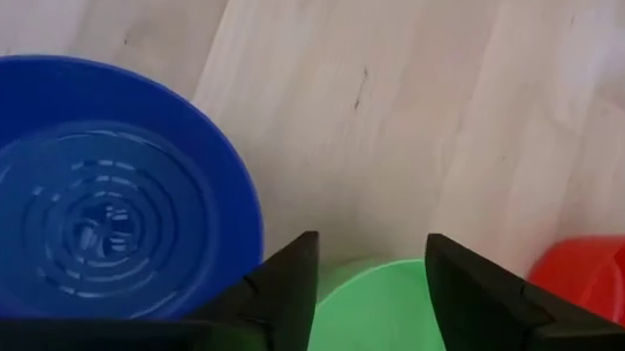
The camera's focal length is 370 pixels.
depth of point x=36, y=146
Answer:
Looks like 15 cm.
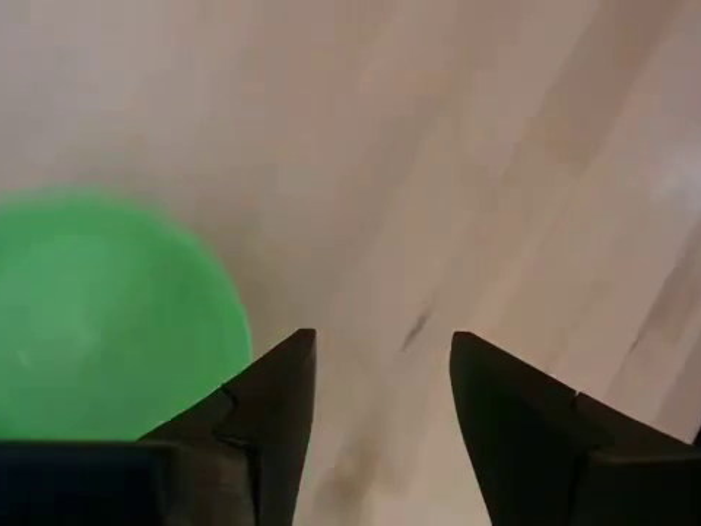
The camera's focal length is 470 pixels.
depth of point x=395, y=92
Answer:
Looks like 23 cm.
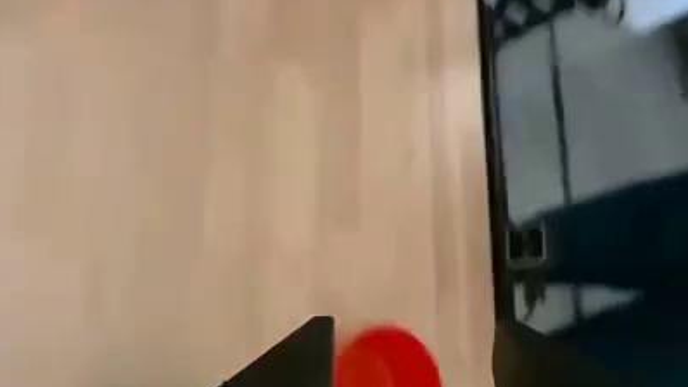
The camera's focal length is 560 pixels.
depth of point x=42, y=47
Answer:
Looks like 35 cm.
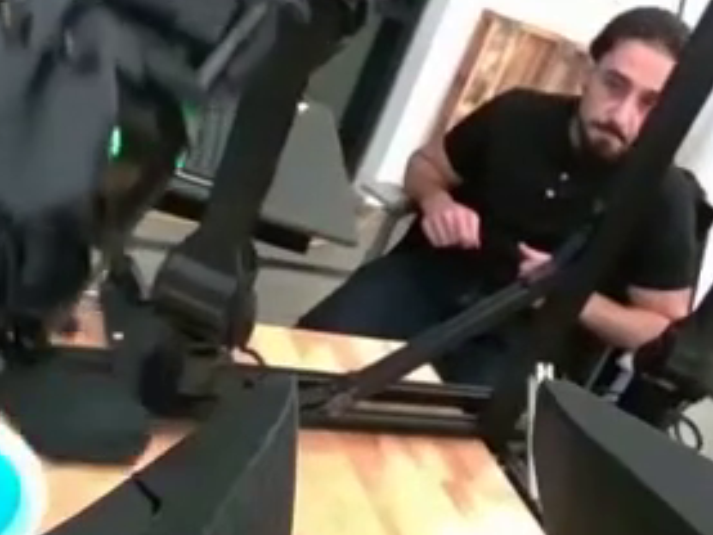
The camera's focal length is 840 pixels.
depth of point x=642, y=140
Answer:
Looks like 78 cm.
